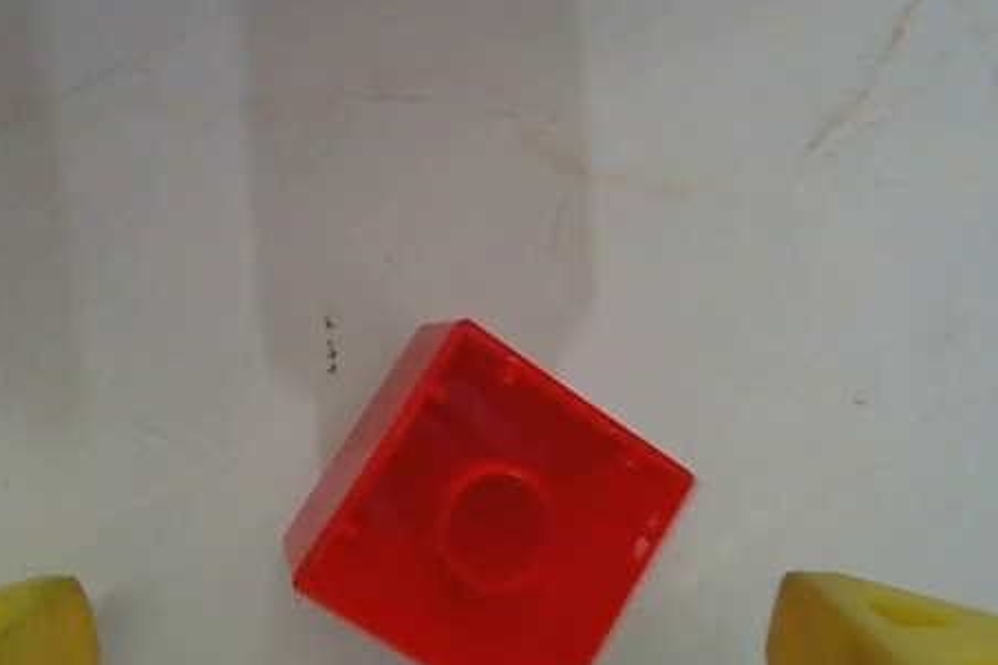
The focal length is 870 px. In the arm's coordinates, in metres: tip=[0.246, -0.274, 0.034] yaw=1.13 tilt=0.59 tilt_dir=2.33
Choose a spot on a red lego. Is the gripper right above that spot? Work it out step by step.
Red lego: pixel (486, 520)
Going straight down, the gripper lands at: (430, 620)
Gap right in the picture ≈ 0.004 m
Gap up in the picture ≈ 0.012 m
Picture right, in the arm's axes = (cos(yaw), sin(yaw)) = (cos(1.13), sin(1.13)) = (0.427, 0.904)
Picture up, in the arm's axes = (-sin(yaw), cos(yaw)) = (-0.904, 0.427)
Move = gap right * picture right + gap up * picture up = 0.004 * (0.427, 0.904) + 0.012 * (-0.904, 0.427) = (-0.009, 0.009) m
New position = tip + move = (0.246, -0.274) + (-0.009, 0.009) = (0.237, -0.265) m
Distance to move = sqrt((-0.009)^2 + 0.009^2) = 0.013 m
Lined up (within 0.02 m)? 0.013 < 0.02, so yes
